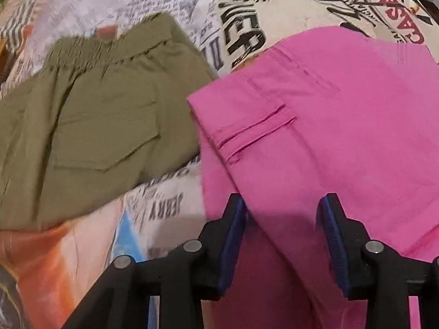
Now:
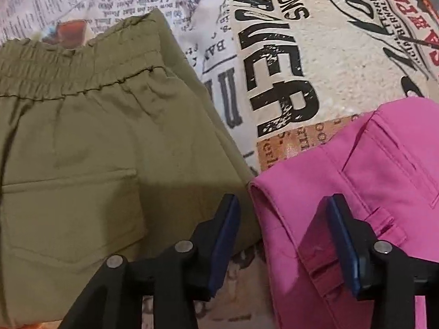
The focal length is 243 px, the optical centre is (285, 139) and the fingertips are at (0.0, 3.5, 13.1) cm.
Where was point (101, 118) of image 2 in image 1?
[132, 75]
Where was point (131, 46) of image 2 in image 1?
[151, 33]
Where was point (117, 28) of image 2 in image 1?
[140, 24]
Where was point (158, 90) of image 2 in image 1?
[170, 53]
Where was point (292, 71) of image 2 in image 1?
[252, 26]
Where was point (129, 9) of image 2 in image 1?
[147, 15]
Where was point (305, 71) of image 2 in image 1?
[262, 27]
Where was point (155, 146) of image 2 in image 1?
[168, 85]
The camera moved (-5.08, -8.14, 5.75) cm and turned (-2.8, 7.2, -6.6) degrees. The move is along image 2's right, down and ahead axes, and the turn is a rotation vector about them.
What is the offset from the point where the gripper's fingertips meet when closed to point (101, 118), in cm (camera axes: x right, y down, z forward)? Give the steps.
Match in image 1: (132, 75)
Lens distortion: too large to triangulate
Depth by eye ≈ 12.5 cm
Right of the camera ≈ -12.0 cm
Down from the camera ≈ -1.4 cm
Offset = (right, down, depth) − fingertips = (-12.0, -1.4, 12.5) − (0.0, 3.5, 13.1) = (-12.0, -4.9, -0.6) cm
Would the fingertips close on that exact spot? no
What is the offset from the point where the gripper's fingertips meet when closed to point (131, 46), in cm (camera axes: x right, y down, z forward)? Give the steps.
Match in image 1: (151, 33)
Lens distortion: too large to triangulate
Depth by eye ≈ 13.7 cm
Right of the camera ≈ -10.8 cm
Down from the camera ≈ -6.6 cm
Offset = (right, down, depth) − fingertips = (-10.8, -6.6, 13.7) − (0.0, 3.5, 13.1) = (-10.8, -10.1, 0.6) cm
Would the fingertips close on that exact spot? no
